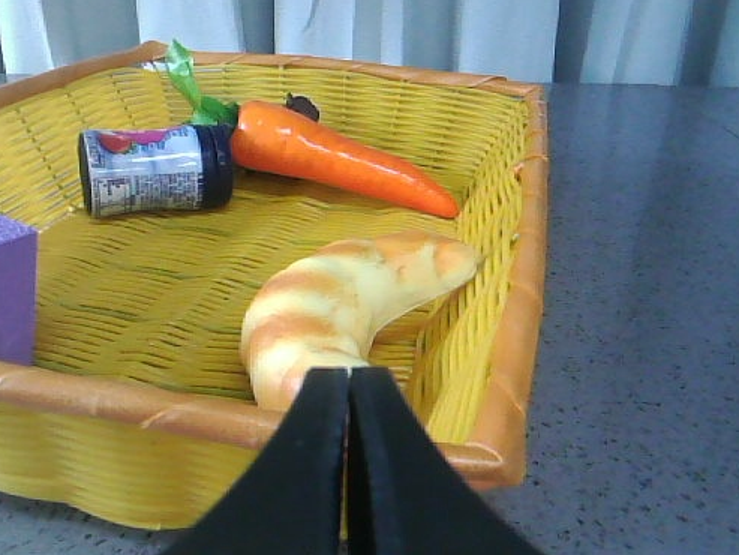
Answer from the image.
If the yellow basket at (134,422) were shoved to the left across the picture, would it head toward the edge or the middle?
The edge.
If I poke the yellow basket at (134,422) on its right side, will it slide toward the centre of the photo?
No.
